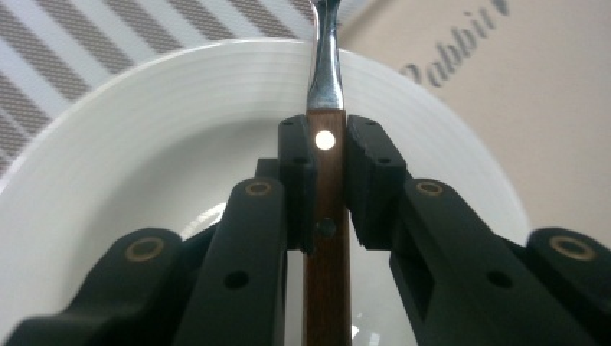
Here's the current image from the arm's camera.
Seen from the camera, the point at (x=179, y=64) lies at a depth of 12 cm.
Seen from the camera, the point at (x=444, y=121) lies at a depth of 13 cm.
Seen from the camera, the point at (x=487, y=162) lies at a depth of 13 cm.
Seen from the camera, the point at (x=258, y=20) lies at a depth of 16 cm.
Seen from the camera, the point at (x=546, y=222) lies at a depth of 16 cm.
Seen from the camera, the point at (x=162, y=198) lies at a depth of 13 cm.
The range from the camera to the point at (x=82, y=42) is 15 cm.
